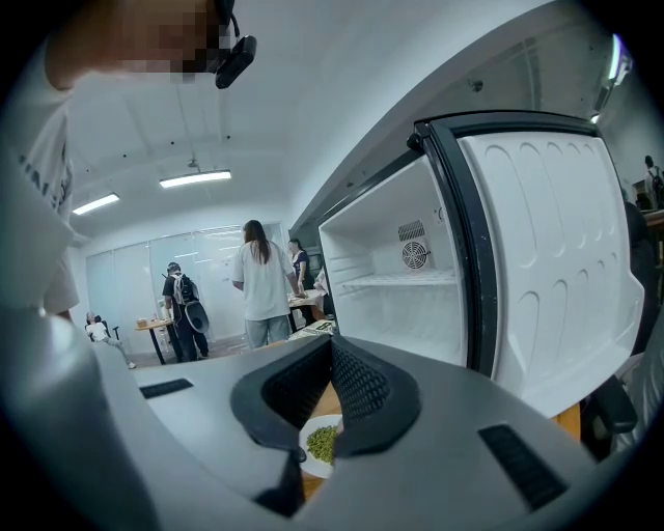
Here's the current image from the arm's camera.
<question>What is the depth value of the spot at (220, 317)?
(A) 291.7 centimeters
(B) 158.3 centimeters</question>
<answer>(A) 291.7 centimeters</answer>
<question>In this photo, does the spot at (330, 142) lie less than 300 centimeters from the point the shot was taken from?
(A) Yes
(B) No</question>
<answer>(A) Yes</answer>
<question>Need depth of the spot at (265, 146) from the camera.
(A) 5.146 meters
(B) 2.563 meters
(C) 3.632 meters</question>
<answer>(B) 2.563 meters</answer>
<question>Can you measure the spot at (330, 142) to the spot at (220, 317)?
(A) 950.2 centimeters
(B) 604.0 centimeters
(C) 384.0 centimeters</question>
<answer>(C) 384.0 centimeters</answer>
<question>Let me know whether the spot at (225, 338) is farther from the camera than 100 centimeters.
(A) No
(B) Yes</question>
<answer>(B) Yes</answer>
